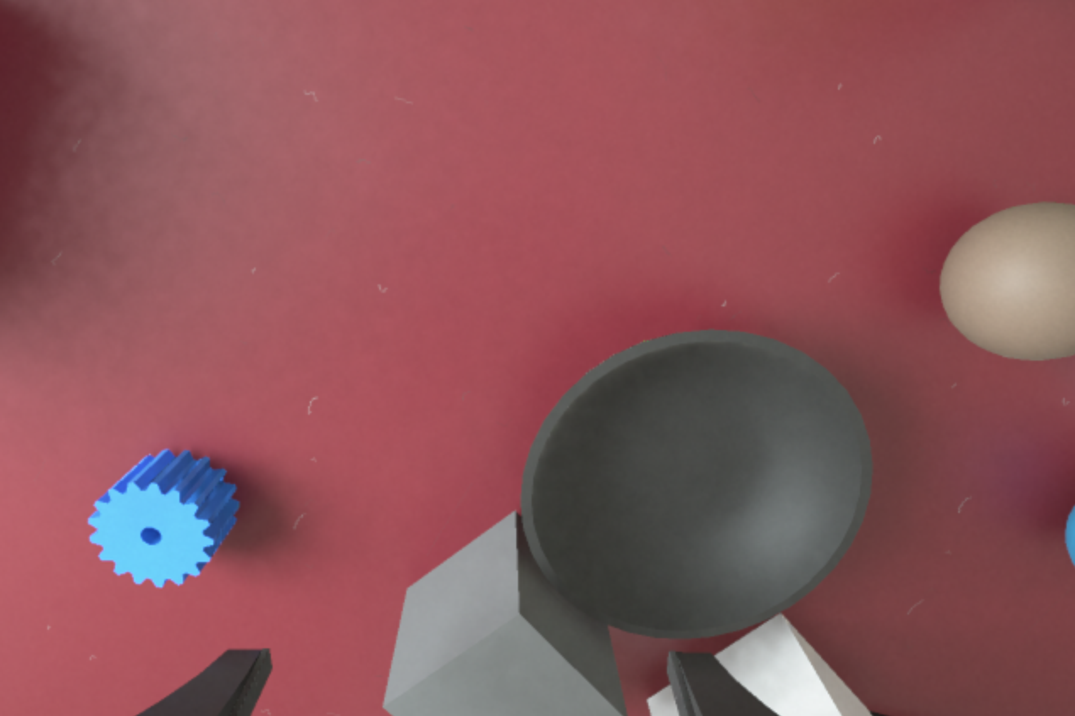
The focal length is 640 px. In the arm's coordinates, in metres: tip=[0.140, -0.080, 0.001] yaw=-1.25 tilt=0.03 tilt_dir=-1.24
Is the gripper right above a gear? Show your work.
Gear: pixel (165, 518)
Spot straight below the gripper: (479, 473)
Gap right in the picture ≈ -0.089 m
Gap up in the picture ≈ -0.002 m
Picture right, in the arm's axes = (cos(yaw), sin(yaw)) = (cos(-1.25), sin(-1.25)) = (0.315, -0.949)
Picture up, in the arm's axes = (-sin(yaw), cos(yaw)) = (0.949, 0.315)
Move = gap right × picture right + gap up × picture up = -0.089 × (0.315, -0.949) + (-0.002) × (0.949, 0.315) = (-0.030, 0.084) m
Target = tip + move = (0.140, -0.080) + (-0.030, 0.084) = (0.110, 0.004) m
Distance to move = √((-0.030)² + 0.084²) = 0.089 m
Lined up (within 0.02 m)? 0.089 ≥ 0.02, so no
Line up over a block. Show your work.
Block: pixel (501, 657)
Spot straight below the gripper: (479, 473)
Gap right in the picture ≈ 0.006 m
Gap up in the picture ≈ -0.027 m
Picture right, in the arm's axes = (cos(yaw), sin(yaw)) = (cos(-1.25), sin(-1.25)) = (0.315, -0.949)
Picture up, in the arm's axes = (-sin(yaw), cos(yaw)) = (0.949, 0.315)
Move = gap right × picture right + gap up × picture up = 0.006 × (0.315, -0.949) + (-0.027) × (0.949, 0.315) = (-0.024, -0.014) m
Target = tip + move = (0.140, -0.080) + (-0.024, -0.014) = (0.116, -0.094) m
Distance to move = √((-0.024)² + (-0.014)²) = 0.028 m
Lined up before moving (within 0.02 m)? 0.028 ≥ 0.02, so no
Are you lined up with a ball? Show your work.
Ball: pixel (1041, 281)
Spot straight below the gripper: (479, 473)
Gap right in the picture ≈ 0.131 m
Gap up in the picture ≈ 0.068 m
Picture right, in the arm's axes = (cos(yaw), sin(yaw)) = (cos(-1.25), sin(-1.25)) = (0.315, -0.949)
Picture up, in the arm's axes = (-sin(yaw), cos(yaw)) = (0.949, 0.315)
Move = gap right × picture right + gap up × picture up = 0.131 × (0.315, -0.949) + 0.068 × (0.949, 0.315) = (0.106, -0.103) m
Target = tip + move = (0.140, -0.080) + (0.106, -0.103) = (0.246, -0.183) m
Distance to move = √(0.106² + (-0.103)²) = 0.148 m
Lined up (within 0.02 m)? 0.148 ≥ 0.02, so no
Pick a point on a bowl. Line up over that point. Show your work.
Bowl: pixel (696, 484)
Spot straight below the gripper: (479, 473)
Gap right in the picture ≈ 0.067 m
Gap up in the picture ≈ -0.002 m
Picture right, in the arm's axes = (cos(yaw), sin(yaw)) = (cos(-1.25), sin(-1.25)) = (0.315, -0.949)
Picture up, in the arm's axes = (-sin(yaw), cos(yaw)) = (0.949, 0.315)
Move = gap right × picture right + gap up × picture up = 0.067 × (0.315, -0.949) + (-0.002) × (0.949, 0.315) = (0.019, -0.064) m
Target = tip + move = (0.140, -0.080) + (0.019, -0.064) = (0.159, -0.144) m
Distance to move = √(0.019² + (-0.064)²) = 0.067 m
Lined up before moving (within 0.02 m)? 0.067 ≥ 0.02, so no
